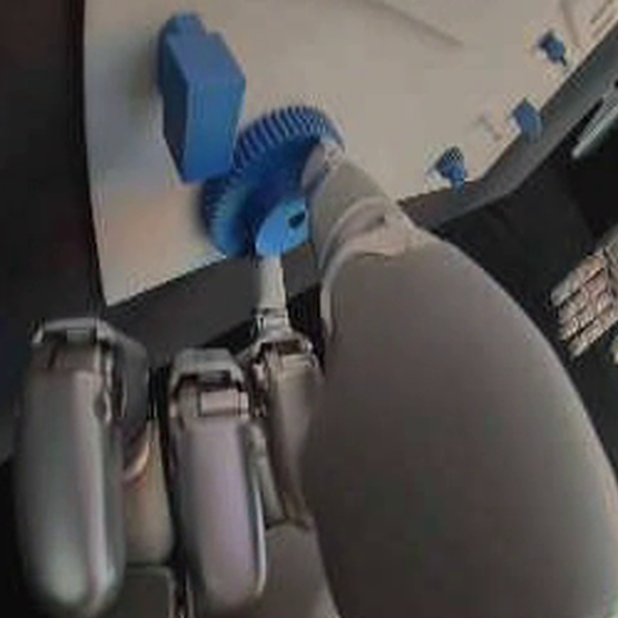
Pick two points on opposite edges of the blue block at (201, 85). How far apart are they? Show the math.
Real span ≈ 3.0 cm
Opposite edges: (201, 23), (201, 179)
Apparent span = 179 - 23 = 156 px
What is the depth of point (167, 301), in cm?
16.3
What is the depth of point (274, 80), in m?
0.10
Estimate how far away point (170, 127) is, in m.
0.07
